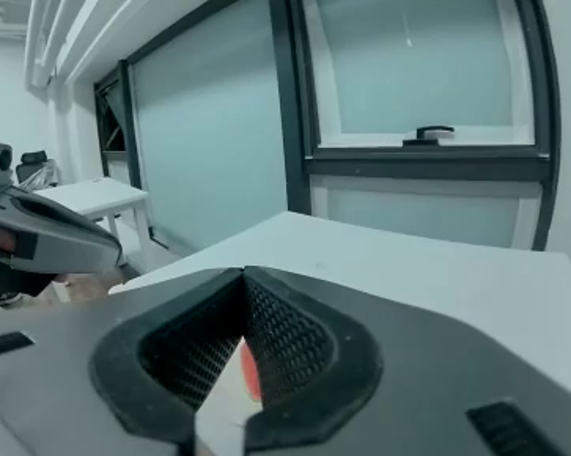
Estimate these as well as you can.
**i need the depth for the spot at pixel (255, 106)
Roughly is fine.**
Roughly 102 cm

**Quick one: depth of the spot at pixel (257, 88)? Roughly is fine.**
Roughly 98 cm

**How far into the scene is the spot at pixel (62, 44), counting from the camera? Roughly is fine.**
Roughly 115 cm

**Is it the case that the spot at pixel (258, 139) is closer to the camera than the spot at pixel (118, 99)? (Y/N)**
Y

